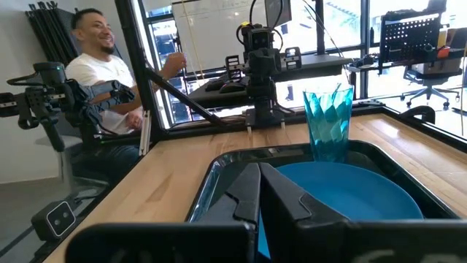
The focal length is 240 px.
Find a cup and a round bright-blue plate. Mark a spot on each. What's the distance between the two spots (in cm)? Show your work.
Cup: at (328, 102), depth ≈ 44.0 cm
Round bright-blue plate: at (352, 189), depth ≈ 38.5 cm
Difference across the image ≈ 15.0 cm
Depth difference = 44.0 - 38.5 = 5.5 cm
Distance = √(difference across the image² + depth difference²) = √(15.0² + 5.5²) = 16.0 cm
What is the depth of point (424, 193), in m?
0.332
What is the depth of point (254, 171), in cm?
9.4
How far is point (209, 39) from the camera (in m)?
3.013
